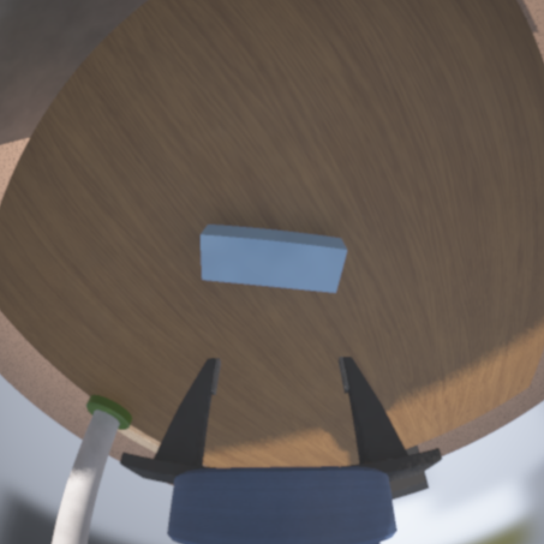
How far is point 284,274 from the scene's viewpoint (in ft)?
0.626

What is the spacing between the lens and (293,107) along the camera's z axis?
0.494 ft

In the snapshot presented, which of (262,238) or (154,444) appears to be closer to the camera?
(262,238)

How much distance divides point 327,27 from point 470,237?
8.09 inches

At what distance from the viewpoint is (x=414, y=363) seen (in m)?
0.271

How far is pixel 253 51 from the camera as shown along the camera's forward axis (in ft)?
0.427

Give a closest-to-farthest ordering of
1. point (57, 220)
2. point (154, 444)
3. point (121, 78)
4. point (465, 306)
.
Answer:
1. point (121, 78)
2. point (57, 220)
3. point (465, 306)
4. point (154, 444)

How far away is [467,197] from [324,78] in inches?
5.78

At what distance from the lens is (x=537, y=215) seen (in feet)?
0.545

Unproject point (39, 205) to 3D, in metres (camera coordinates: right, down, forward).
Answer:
(-0.230, -0.071, 0.182)

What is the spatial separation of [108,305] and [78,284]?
4.2cm

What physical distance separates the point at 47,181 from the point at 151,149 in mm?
120

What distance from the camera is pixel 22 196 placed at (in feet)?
0.574

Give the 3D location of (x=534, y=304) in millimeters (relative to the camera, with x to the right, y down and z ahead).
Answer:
(352, 34, 221)

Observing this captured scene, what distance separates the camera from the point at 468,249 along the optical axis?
19.4cm

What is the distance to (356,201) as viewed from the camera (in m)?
0.182

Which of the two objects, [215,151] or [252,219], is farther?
[252,219]
